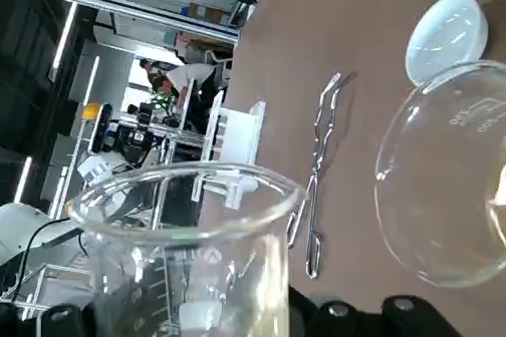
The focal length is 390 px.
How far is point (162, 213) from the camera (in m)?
0.13
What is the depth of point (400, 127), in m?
0.18
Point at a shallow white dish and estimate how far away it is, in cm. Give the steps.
Location: (449, 36)
Edge pixels: (407, 52), (485, 17)
Size in pixels = sqrt((485 - 407)^2 + (52 - 17)^2) = 85 px
Physical size ≈ 6.2 cm
Distance from the camera = focal length * physical size / size in pixels = 390 * 6.2 / 85 = 28.4 cm
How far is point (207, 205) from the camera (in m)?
0.13
